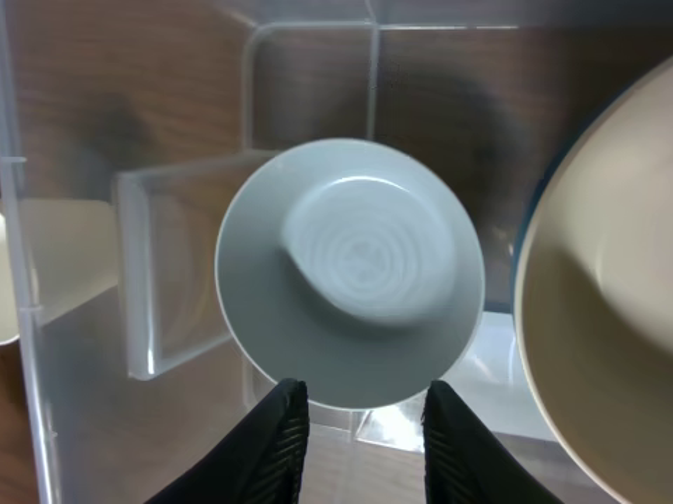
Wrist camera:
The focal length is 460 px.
Q: Based on the wrist camera image, which vertical direction must the end effector shift to point directly at the container @ x=154, y=91?
up
Quick one: lateral offset from the jaws to the container @ x=154, y=91?
left: 12.6 cm
I'd like the distance from the camera to the container @ x=154, y=91.
27.4 cm
